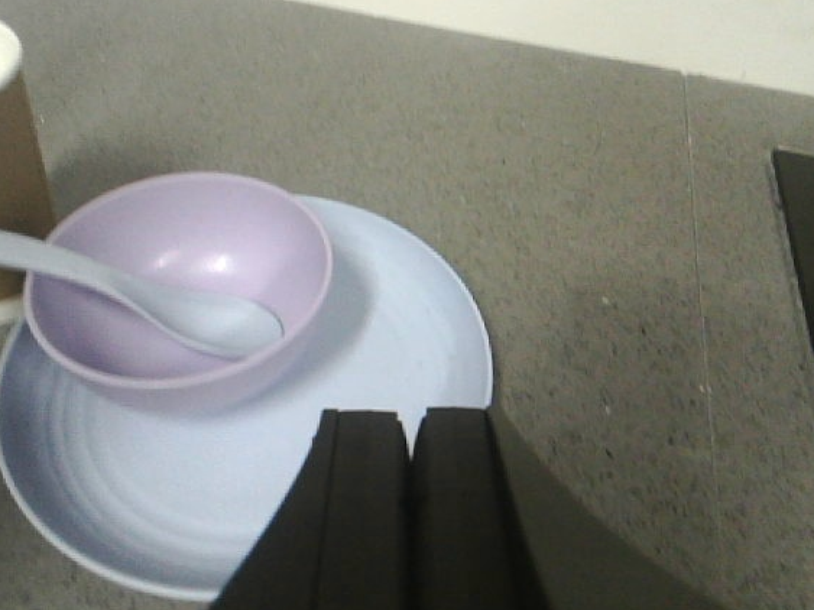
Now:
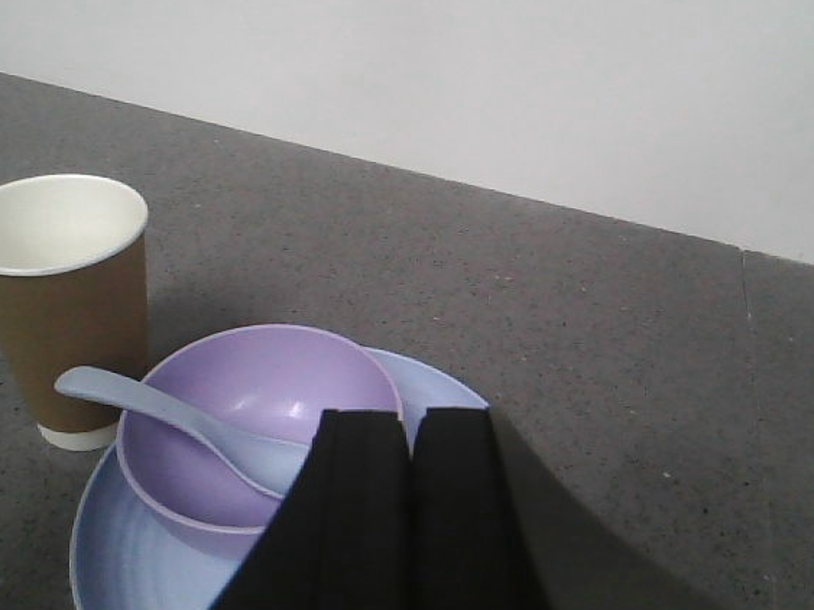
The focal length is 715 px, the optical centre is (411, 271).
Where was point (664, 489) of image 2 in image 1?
[603, 314]
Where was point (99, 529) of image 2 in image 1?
[22, 397]
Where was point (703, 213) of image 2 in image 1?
[645, 36]
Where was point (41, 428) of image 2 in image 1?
out of view
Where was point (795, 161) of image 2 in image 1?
out of view
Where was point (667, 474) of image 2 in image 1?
[606, 300]
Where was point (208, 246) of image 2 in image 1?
[117, 101]
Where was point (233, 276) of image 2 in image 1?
[147, 132]
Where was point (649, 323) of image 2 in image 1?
[590, 154]
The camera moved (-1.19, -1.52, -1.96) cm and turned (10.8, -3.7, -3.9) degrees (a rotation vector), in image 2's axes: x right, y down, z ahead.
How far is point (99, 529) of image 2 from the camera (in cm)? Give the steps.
Same point in image 1: (22, 397)
Lens distortion: small
With the camera's turn undone = (22, 397) rotated by (-10.8, 3.7, 3.9) degrees = (51, 509)
Disparity in x = 51 - 99 = -48 px
Pixels from centre = 51 - 411 = -360 px
Depth = (focal length * move right - pixels from centre * move ahead) / disparity = (715 * (-1.19) - (-360) * (-1.96)) / (-48) = (-850.85 - 705.6) / (-48) = -1556.45 / (-48) = 32.4 cm
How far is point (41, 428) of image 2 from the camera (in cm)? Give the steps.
Same point in image 1: out of view, so can't triangulate
Depth: about 39.4 cm
